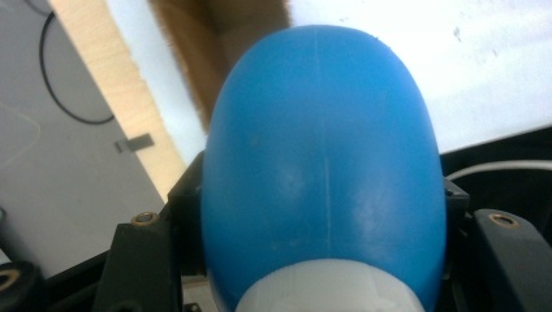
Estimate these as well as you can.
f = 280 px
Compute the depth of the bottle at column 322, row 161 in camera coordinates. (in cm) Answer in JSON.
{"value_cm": 6.4}
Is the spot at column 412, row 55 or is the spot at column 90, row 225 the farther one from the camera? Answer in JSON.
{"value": "spot at column 90, row 225"}
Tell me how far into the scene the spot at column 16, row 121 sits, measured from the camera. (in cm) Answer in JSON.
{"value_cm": 118.5}
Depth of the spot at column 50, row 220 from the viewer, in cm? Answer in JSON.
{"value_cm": 138.7}
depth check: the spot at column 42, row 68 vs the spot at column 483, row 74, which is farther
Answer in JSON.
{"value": "spot at column 42, row 68"}
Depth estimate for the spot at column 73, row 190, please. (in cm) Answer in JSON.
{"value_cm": 130.7}
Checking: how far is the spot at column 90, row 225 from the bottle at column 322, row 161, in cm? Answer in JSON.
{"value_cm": 164.9}
